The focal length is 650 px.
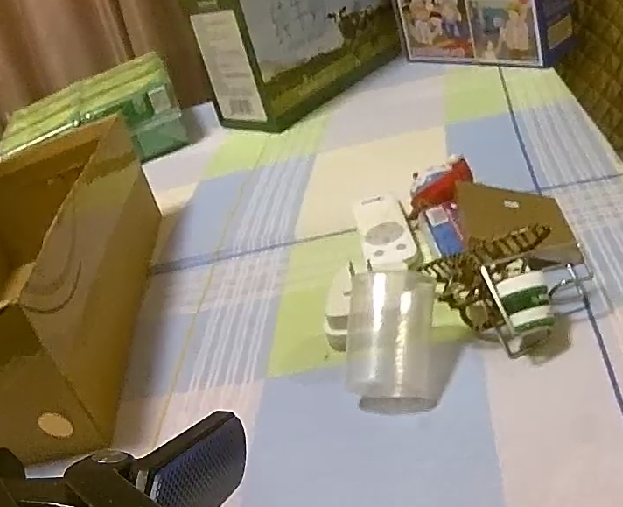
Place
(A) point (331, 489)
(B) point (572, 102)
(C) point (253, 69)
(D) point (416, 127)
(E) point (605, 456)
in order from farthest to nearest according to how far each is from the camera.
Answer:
1. (C) point (253, 69)
2. (D) point (416, 127)
3. (B) point (572, 102)
4. (A) point (331, 489)
5. (E) point (605, 456)

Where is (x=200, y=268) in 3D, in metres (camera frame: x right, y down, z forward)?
(-0.103, 0.013, 0.603)

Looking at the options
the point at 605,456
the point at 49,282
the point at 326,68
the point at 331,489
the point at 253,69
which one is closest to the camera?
the point at 605,456

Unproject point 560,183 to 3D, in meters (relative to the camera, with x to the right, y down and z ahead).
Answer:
(0.215, -0.062, 0.538)

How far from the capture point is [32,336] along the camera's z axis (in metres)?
0.381

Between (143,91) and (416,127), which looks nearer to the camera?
(416,127)

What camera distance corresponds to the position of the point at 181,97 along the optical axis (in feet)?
5.802

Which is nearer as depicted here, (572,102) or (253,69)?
(572,102)

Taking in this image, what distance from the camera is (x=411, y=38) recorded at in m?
0.885

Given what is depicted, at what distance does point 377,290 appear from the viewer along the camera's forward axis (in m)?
0.410

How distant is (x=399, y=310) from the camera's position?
0.399 meters

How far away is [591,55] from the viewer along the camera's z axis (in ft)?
2.736

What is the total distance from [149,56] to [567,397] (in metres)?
0.868

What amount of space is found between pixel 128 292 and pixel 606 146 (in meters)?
0.458

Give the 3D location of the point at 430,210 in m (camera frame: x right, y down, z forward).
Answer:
(0.094, -0.034, 0.508)

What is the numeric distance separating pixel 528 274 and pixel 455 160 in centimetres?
19.2

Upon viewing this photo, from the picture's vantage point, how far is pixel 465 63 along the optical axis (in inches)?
33.22

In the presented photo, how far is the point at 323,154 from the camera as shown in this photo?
727 mm

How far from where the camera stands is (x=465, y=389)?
38.0 cm

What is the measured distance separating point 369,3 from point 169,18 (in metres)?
1.017

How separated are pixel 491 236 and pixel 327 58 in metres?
0.484

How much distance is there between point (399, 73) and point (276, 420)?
605mm
